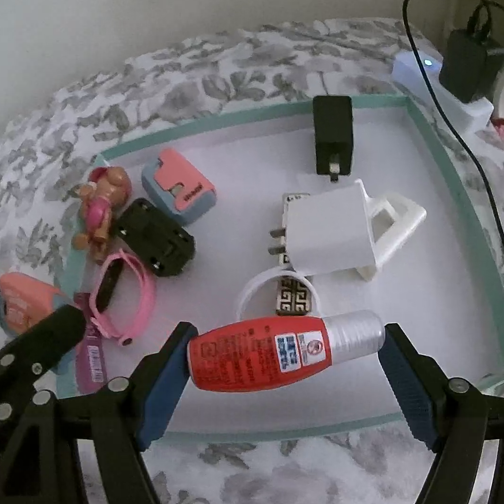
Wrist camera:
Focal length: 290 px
Carrying the white power strip to the black charger means a horizontal move to the left in the frame.
In distance from the camera, the white plug compared with the white power strip is closer.
Toward the white plug, the red glue bottle must move in the image in this vertical direction: up.
Taking the white power strip as reference, the red glue bottle appears on the left side in the photo.
The white power strip, as compared with the white plug, is found further to the right in the image.
Camera depth of the red glue bottle relative to the black charger: closer.
The vertical direction in the picture that takes the white plug to the black charger is up.
